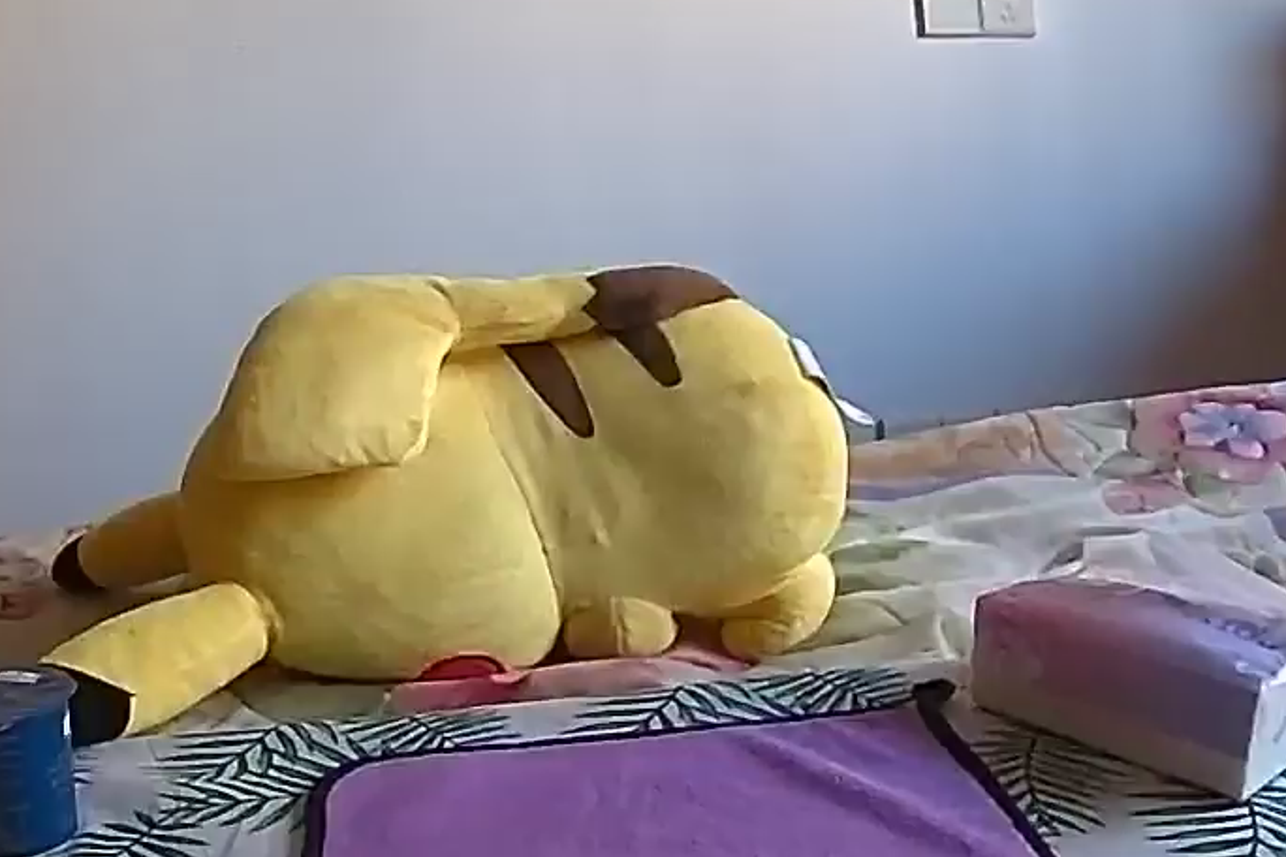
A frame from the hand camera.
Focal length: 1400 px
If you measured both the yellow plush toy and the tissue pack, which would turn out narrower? The tissue pack
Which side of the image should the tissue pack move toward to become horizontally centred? Left
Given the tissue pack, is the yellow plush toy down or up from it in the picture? Up
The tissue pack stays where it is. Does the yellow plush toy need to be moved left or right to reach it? Right
